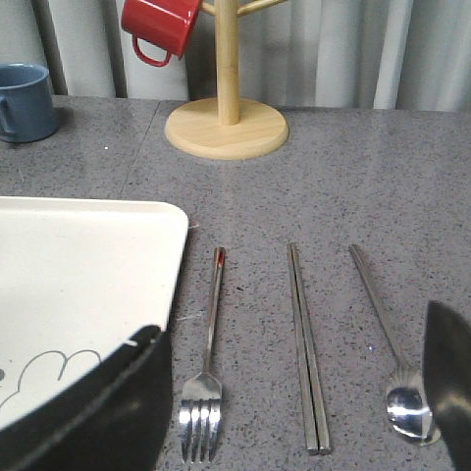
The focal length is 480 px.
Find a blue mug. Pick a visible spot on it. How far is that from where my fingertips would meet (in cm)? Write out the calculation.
Where the fingertips would meet: at (303, 356), depth ≈ 11.7 cm
Blue mug: at (14, 88), depth ≈ 50.7 cm
Forward = object depth - fingertip depth = 50.7 - 11.7 = 39.0 cm
Right of the fingertips ≈ -29.1 cm
Down from the fingertips ≈ -17.3 cm
Straight-line distance = sqrt(forward^2 + right^2 + down^2) = sqrt(39.0^2 + (-29.1)^2 + (-17.3)^2) = 51.6 cm
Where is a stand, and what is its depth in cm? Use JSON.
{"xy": [223, 128], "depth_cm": 57.8}
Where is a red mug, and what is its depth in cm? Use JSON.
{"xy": [158, 22], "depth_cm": 50.2}
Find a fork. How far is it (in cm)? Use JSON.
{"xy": [201, 394], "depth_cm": 30.1}
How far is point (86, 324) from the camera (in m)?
0.346
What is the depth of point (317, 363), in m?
0.332
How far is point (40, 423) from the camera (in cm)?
7.4
